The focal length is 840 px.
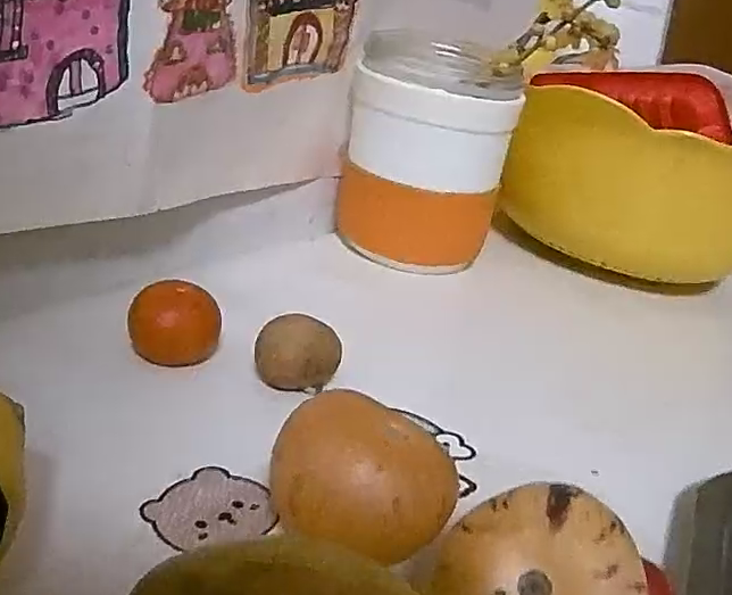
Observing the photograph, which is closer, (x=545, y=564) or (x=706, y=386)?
(x=545, y=564)

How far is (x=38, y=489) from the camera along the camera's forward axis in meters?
0.218

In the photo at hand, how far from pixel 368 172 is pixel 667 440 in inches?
7.36

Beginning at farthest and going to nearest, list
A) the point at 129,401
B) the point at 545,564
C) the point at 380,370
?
the point at 380,370 > the point at 129,401 > the point at 545,564

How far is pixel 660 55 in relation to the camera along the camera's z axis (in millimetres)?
590

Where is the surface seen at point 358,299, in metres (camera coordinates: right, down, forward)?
(-0.003, 0.001, 0.376)

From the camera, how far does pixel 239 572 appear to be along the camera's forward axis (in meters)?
0.122

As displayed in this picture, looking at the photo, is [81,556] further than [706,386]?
No

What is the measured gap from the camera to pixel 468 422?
29.7 centimetres

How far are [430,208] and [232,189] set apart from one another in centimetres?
9.3

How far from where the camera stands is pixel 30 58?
0.271 meters

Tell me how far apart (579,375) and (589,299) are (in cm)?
9.4

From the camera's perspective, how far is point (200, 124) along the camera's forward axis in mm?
341

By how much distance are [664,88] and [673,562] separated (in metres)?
0.281

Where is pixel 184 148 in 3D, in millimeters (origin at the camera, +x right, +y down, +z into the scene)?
(-72, -61, 337)

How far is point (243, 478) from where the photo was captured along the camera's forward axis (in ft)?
0.797

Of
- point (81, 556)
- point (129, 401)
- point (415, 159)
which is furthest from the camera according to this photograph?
point (415, 159)

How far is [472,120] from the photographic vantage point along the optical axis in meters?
0.385

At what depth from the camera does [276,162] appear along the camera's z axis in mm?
399

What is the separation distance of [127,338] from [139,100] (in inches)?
3.53

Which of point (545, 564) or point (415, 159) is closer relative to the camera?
point (545, 564)

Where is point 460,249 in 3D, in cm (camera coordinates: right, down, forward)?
(4.7, -2.4, 42.0)

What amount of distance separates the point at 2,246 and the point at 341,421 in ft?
0.525
